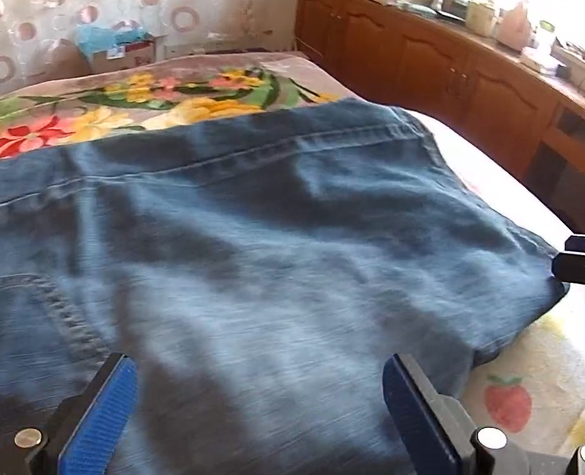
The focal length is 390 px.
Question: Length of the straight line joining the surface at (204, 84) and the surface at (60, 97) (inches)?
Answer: 16.7 inches

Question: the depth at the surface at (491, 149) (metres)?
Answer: 1.215 metres

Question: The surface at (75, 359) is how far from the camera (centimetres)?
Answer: 13.2 centimetres

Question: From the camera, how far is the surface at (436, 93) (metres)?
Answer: 1.346 metres

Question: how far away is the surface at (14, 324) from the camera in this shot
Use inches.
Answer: 5.3 inches

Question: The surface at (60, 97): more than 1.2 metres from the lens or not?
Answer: no

